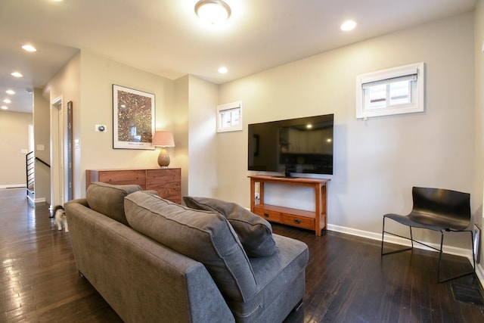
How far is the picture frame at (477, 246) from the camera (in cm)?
202.3
